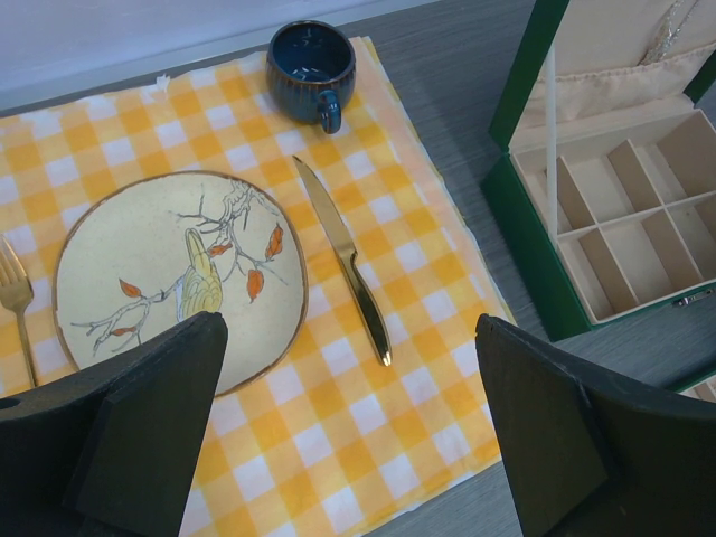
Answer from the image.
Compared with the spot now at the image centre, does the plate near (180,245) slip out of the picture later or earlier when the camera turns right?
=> earlier
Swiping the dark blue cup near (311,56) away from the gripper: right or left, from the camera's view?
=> left
